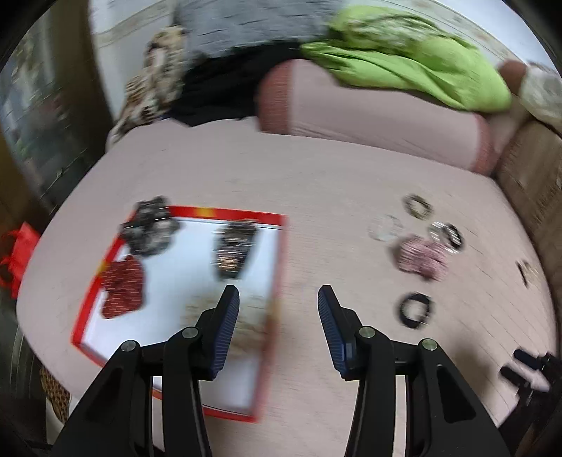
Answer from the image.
distance from camera to the spot at (387, 212) (inches)? Leave out the unit.
Answer:
13.9
From this vantage point, how far off is the pink scrunchie at (422, 258) (inches)? Leave out the unit.
Answer:
10.3
Taking depth into account, what's the distance between the red scrunchie at (123, 292) and the pink scrunchie at (422, 258) (inches)? Leave out the unit.
Answer:
16.0
What is the depth value of the pink bolster at (369, 120) (inches)? Leave out the unit.
Answer:
19.3
Between the black-and-white scrunchie at (149, 225) and the pink bolster at (369, 120), what's the distance (inches)? Leave out the unit.
Answer:
22.3
